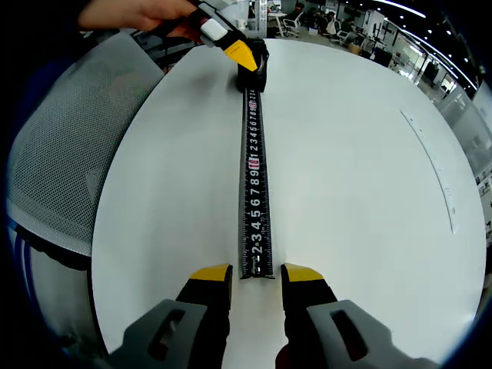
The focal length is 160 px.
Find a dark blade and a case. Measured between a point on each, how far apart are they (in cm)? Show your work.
Dark blade: pixel (257, 177), depth ~ 14.7 cm
Case: pixel (258, 69), depth ~ 19.7 cm
Gap across the image ~ 16.8 cm
Depth gap = 19.7 - 14.7 = 5.0 cm
Distance = sqrt(gap across the image**2 + depth gap**2) = sqrt(16.8**2 + 5.0**2) = 17.5 cm
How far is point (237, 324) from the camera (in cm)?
10.4
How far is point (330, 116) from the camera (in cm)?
20.2
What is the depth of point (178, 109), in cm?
22.0
